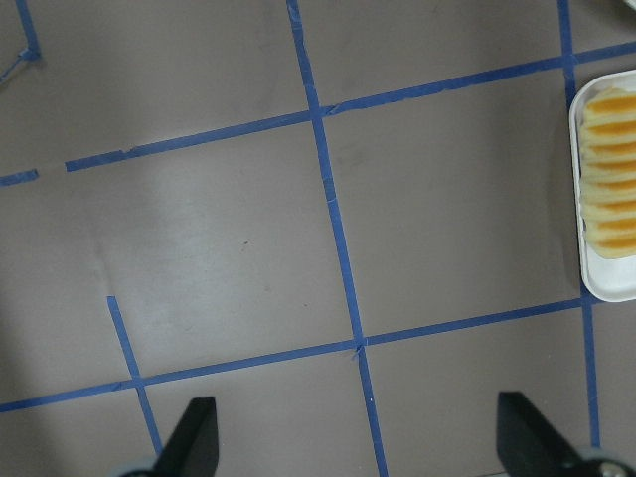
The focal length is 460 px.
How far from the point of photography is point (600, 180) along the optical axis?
40.8cm

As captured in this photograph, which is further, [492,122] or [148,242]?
[148,242]

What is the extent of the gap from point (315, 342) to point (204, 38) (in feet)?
1.041

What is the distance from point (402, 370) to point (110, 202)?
1.141 feet

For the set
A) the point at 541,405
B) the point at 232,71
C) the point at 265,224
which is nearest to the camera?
the point at 232,71

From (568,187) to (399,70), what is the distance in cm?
20.0

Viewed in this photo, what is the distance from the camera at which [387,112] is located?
435 millimetres

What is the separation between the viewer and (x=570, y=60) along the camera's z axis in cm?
42.2

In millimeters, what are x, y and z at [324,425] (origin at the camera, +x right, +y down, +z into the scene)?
(6, 206, 512)

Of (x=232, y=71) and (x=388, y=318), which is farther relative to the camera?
(x=388, y=318)

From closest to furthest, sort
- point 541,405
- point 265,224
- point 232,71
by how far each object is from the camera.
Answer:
point 232,71 → point 265,224 → point 541,405

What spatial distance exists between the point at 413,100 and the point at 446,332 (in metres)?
0.238

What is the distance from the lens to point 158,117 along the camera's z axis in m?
0.438

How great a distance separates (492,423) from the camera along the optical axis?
0.511 m

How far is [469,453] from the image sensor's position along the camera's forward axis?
520 millimetres

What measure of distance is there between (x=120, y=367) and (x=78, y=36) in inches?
13.11

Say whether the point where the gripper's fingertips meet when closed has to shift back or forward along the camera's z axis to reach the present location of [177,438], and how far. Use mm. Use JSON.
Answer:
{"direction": "back", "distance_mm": 41}

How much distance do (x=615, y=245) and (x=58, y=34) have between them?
0.546 metres

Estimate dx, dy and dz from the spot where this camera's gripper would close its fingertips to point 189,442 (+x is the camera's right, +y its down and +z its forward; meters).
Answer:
(-0.046, -0.006, -0.042)

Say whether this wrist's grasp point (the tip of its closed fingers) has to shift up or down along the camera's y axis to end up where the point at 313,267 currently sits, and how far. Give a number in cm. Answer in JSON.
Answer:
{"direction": "up", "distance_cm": 3.0}

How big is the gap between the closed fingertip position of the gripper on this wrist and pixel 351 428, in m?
0.385

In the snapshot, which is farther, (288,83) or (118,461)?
(118,461)

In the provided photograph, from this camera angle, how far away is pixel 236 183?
0.452 meters

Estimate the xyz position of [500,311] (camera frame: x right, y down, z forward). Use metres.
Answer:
(0.188, 0.074, 0.479)

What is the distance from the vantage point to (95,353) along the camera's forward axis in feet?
1.619

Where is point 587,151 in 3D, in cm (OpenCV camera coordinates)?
(24.1, -8.0, 41.3)

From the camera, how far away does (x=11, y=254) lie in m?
0.470
